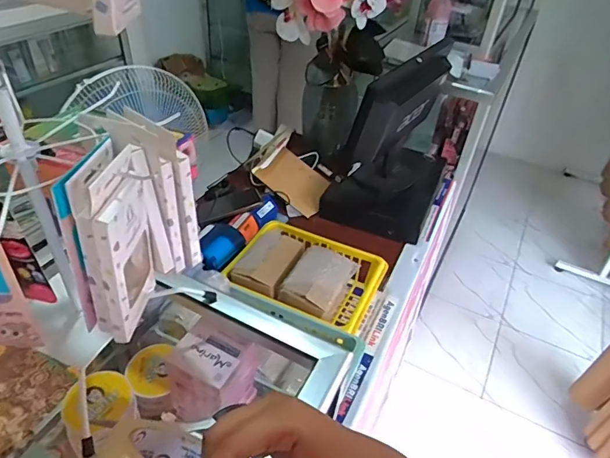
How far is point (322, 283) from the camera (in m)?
0.730
